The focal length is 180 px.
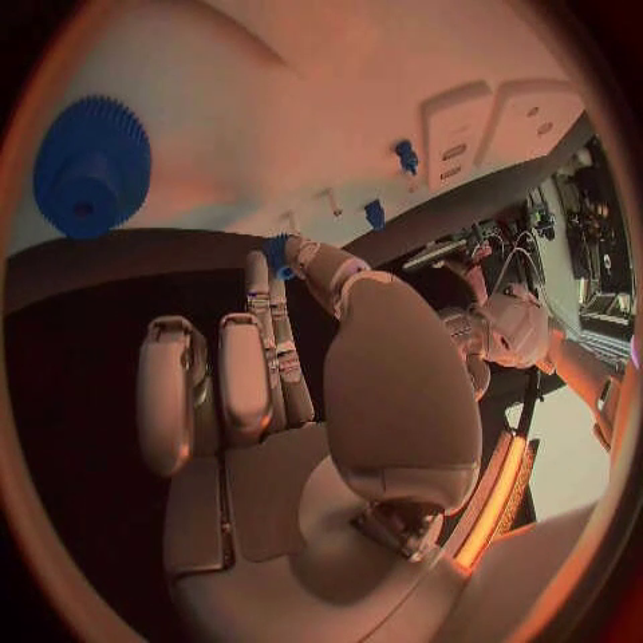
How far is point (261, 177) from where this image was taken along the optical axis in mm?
102

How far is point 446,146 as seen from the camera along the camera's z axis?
3.83 inches

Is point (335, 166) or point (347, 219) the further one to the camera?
point (347, 219)

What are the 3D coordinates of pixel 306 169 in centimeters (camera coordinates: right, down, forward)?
(-0.7, -8.5, 10.9)

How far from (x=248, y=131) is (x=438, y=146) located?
13.9 cm

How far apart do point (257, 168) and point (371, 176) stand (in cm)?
10.0

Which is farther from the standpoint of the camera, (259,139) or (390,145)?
(390,145)

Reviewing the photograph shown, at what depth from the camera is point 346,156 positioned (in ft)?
0.351

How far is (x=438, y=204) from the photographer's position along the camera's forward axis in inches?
8.97

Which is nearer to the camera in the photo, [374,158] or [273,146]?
[273,146]

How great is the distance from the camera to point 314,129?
0.261 ft

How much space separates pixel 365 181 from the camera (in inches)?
5.63

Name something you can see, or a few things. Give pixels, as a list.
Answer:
- blue gear (90, 164)

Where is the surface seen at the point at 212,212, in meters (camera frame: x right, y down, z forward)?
(-0.076, -0.064, 0.110)

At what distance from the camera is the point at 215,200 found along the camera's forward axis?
0.332 feet

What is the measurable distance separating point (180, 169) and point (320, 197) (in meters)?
0.115

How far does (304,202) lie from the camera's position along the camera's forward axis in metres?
0.148

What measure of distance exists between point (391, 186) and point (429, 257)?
1521 millimetres
